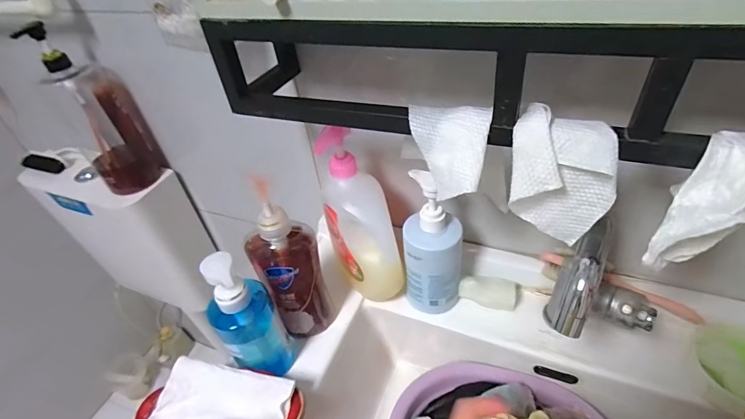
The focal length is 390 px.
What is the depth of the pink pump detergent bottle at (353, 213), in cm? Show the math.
Opposite edges: (333, 126), (379, 302)
Actual size ≈ 24.1 cm
Apparent size = √((379 - 333)² + (302 - 126)²) = 182 px
Distance from the camera = focal length · actual size / apparent size = 390 · 24.1 / 182 = 51.6 cm
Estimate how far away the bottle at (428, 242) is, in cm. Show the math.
Opposite edges: (429, 172), (429, 313)
Actual size ≈ 17.8 cm
Apparent size = 313 - 172 = 141 px
Distance from the camera = focal length · actual size / apparent size = 390 · 17.8 / 141 = 49.2 cm
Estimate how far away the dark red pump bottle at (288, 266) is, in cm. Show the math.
Opposite edges: (251, 176), (326, 328)
Actual size ≈ 20.3 cm
Apparent size = √((326 - 251)² + (328 - 176)²) = 169 px
Distance from the camera = focal length · actual size / apparent size = 390 · 20.3 / 169 = 46.8 cm
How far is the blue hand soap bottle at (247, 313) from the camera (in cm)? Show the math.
Opposite edges: (217, 251), (280, 376)
Actual size ≈ 16.0 cm
Apparent size = √((280 - 217)² + (376 - 251)²) = 140 px
Distance from the camera = focal length · actual size / apparent size = 390 · 16.0 / 140 = 44.6 cm
